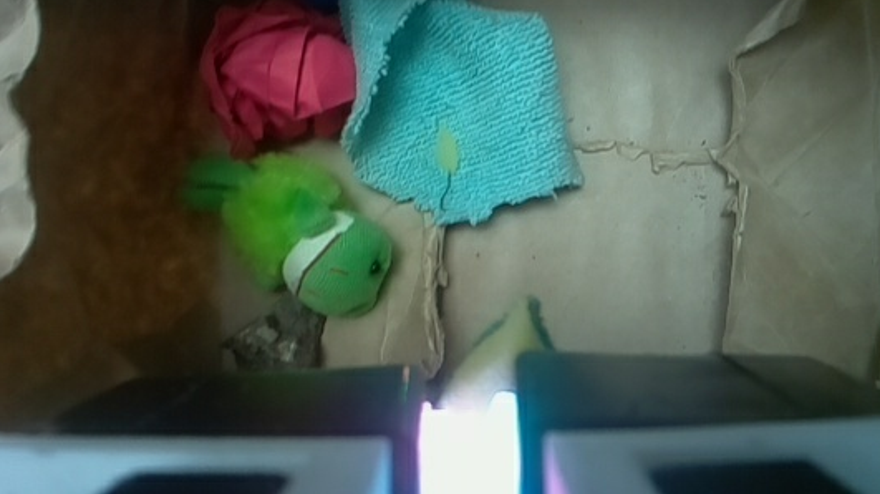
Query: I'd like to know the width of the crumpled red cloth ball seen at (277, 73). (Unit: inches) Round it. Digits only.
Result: 2
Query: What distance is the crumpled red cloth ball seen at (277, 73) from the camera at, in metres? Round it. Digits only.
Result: 0.16
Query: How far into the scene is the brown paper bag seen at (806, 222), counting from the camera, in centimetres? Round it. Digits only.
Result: 18
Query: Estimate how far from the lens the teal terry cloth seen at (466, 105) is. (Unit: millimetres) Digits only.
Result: 184
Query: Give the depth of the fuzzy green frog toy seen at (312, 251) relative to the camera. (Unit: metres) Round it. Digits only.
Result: 0.17
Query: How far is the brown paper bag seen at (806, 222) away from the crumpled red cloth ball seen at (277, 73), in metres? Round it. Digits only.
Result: 0.18
